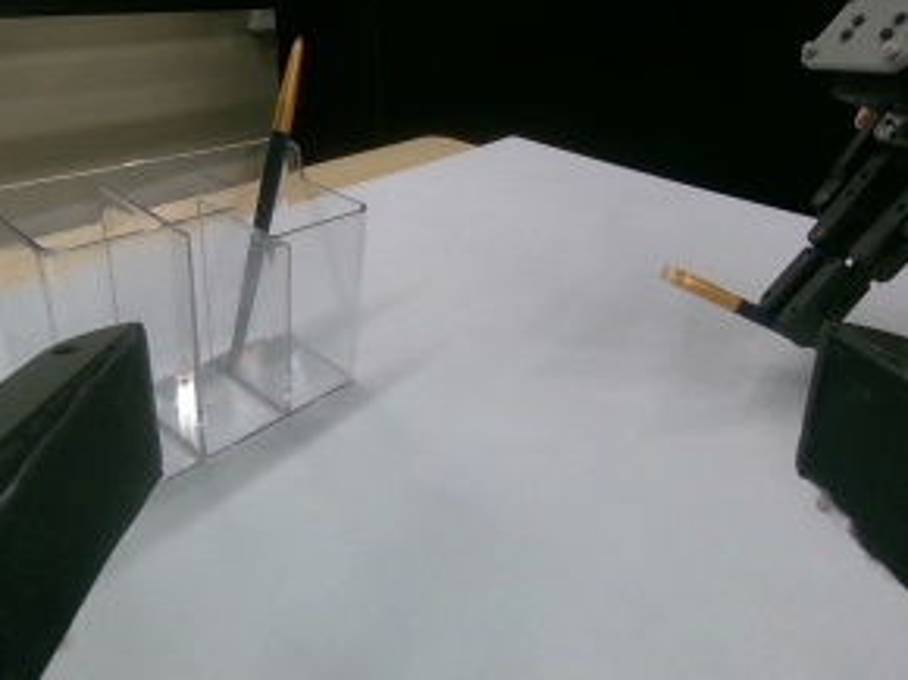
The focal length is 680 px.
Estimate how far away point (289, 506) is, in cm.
24.6
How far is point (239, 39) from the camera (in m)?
1.799
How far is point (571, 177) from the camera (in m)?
0.619
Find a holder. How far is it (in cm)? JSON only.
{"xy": [126, 242], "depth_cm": 19.9}
